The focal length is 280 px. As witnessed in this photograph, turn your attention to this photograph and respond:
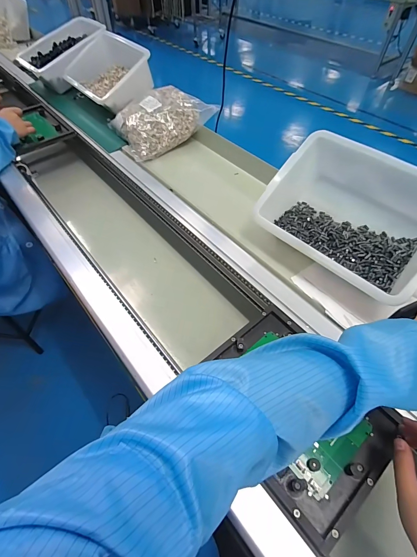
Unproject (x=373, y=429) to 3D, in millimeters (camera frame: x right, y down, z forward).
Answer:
(219, 200, 370)

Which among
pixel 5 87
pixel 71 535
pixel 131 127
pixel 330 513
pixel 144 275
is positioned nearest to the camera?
pixel 71 535

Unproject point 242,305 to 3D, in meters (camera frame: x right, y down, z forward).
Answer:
(0.073, 0.057, 0.594)

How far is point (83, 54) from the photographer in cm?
87.5

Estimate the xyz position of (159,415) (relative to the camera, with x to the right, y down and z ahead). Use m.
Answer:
(-0.039, 0.107, 0.218)

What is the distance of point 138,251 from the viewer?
0.69m

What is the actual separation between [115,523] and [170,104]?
0.83 metres

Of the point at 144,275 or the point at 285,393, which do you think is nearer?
the point at 285,393

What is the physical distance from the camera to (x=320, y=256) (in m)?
0.44

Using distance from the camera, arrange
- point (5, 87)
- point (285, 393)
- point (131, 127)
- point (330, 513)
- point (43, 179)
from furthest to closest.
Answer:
point (5, 87)
point (43, 179)
point (131, 127)
point (330, 513)
point (285, 393)

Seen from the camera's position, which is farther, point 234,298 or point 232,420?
point 234,298

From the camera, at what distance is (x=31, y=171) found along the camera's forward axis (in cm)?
88.2

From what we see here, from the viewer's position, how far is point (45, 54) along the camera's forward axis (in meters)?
0.96

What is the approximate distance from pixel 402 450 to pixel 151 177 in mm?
676

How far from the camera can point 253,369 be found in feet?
0.86

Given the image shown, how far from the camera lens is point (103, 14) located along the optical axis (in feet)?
3.36

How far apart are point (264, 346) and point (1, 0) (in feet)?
6.01

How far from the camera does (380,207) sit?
0.52 m

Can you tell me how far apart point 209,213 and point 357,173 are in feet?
0.99

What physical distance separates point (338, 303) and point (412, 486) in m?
0.25

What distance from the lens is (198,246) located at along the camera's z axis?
23.02 inches

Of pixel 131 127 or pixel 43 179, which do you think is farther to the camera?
pixel 43 179

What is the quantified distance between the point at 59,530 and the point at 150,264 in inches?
21.99
